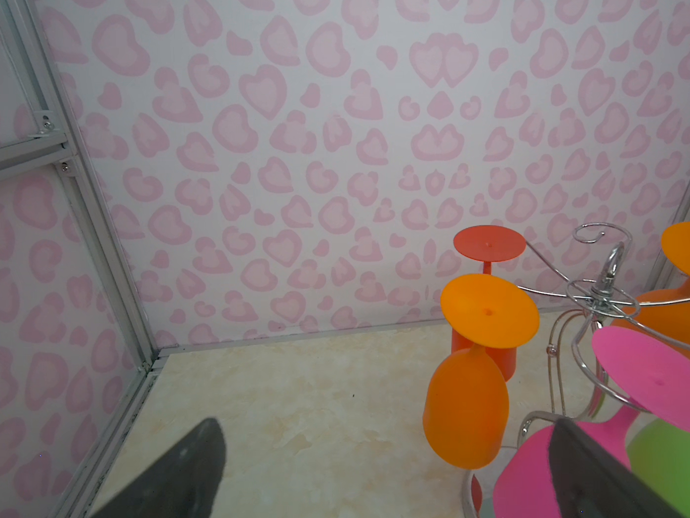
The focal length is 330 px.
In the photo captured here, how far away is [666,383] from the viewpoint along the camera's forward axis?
17.7 centimetres

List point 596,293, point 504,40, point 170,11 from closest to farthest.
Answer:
point 596,293, point 170,11, point 504,40

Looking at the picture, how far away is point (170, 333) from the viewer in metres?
0.743

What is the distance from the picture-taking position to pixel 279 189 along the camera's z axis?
62.3cm

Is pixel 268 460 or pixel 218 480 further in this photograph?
pixel 268 460

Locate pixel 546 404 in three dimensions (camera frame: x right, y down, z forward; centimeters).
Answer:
(35.1, 23.6, 54.6)

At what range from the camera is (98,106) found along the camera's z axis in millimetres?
548

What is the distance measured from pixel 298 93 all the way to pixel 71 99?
1.090 ft

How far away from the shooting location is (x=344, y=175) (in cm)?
61.8

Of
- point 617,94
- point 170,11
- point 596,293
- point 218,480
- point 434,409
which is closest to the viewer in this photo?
point 218,480

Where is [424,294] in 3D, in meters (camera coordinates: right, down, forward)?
(0.184, 0.075, 0.745)

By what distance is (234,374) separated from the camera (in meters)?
0.659

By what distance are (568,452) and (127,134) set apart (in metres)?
0.673

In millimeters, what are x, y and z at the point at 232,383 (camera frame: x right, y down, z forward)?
(-200, 211, 641)

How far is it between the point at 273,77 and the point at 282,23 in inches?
2.89

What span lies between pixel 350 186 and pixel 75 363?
1.711ft

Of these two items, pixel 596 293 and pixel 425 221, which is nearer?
pixel 596 293

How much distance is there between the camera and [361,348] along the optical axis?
69.0cm

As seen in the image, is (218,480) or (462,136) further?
(462,136)

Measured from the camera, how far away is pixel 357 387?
0.609 metres

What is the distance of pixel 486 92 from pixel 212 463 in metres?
0.647

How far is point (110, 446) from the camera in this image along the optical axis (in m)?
0.574

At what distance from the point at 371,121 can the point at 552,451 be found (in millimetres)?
566
